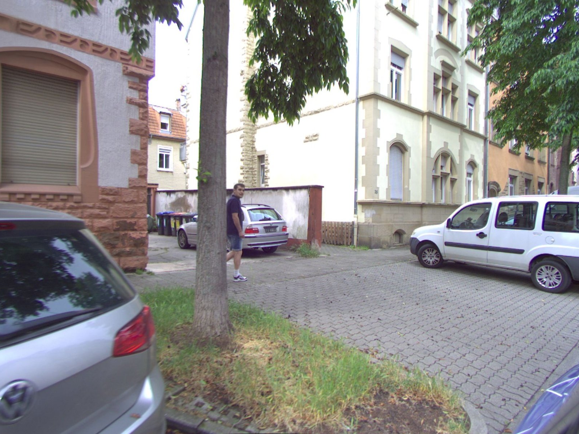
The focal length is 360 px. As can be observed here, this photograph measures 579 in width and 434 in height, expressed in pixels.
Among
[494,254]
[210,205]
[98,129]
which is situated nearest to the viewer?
[210,205]

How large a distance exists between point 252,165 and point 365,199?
22.9 feet

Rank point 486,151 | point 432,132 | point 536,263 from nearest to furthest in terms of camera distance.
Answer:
point 536,263 < point 432,132 < point 486,151

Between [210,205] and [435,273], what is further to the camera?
[435,273]

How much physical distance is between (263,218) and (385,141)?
6.23m

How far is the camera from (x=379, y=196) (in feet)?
43.2

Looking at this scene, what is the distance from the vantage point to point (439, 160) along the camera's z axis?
638 inches

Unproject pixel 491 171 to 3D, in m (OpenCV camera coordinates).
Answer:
(11.40, -2.45, 20.94)

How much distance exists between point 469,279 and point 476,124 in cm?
1453

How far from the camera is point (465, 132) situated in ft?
59.8

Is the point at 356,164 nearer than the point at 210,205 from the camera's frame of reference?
No

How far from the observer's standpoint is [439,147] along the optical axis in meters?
15.9

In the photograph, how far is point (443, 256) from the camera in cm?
905

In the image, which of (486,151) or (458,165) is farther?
(486,151)

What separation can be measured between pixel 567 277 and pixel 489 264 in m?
1.47

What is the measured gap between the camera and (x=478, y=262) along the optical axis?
27.3 feet

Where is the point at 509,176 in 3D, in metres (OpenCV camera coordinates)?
(13.58, -2.40, 23.07)

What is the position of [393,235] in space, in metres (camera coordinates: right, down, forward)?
(3.95, 0.69, 13.94)

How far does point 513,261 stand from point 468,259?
3.10 feet

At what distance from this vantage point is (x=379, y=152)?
13184mm

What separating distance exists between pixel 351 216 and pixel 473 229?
18.4ft

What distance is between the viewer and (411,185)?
14795mm

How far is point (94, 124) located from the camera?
21.7 feet
